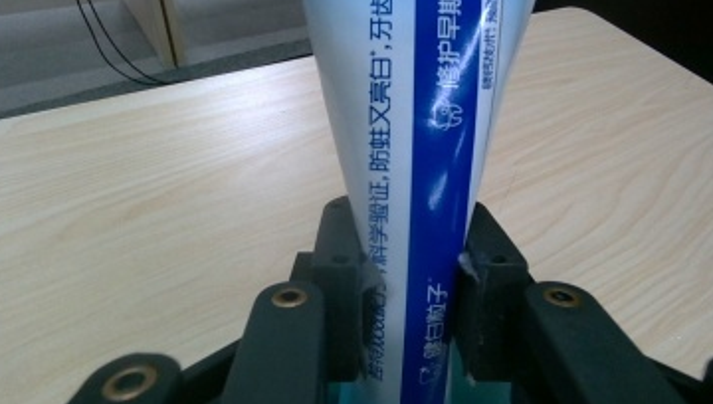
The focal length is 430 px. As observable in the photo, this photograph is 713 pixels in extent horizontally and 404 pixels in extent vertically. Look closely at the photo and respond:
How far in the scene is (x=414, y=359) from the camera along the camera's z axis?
0.084 m

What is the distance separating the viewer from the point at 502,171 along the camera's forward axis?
30.9 cm

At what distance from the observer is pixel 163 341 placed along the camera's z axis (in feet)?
0.669

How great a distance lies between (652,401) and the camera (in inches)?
2.00

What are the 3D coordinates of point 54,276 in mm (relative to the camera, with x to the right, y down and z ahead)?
(-153, 38, 218)

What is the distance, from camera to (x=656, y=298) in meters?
0.253

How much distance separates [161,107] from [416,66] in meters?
0.282

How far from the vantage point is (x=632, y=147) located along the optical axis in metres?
0.347

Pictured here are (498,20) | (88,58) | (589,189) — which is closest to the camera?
(498,20)

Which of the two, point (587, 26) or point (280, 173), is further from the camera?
point (587, 26)

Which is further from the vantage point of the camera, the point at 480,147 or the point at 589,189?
the point at 589,189

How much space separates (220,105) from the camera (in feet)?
1.045

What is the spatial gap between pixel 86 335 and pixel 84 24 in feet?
5.486

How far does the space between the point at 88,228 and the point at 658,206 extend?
37.2 cm

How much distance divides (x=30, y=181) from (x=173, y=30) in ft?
4.264

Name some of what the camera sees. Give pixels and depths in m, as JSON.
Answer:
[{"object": "toothpaste tube", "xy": [416, 163], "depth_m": 0.078}]

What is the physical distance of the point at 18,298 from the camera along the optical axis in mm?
208

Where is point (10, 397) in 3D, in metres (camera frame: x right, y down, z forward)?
(-0.146, 0.082, 0.182)
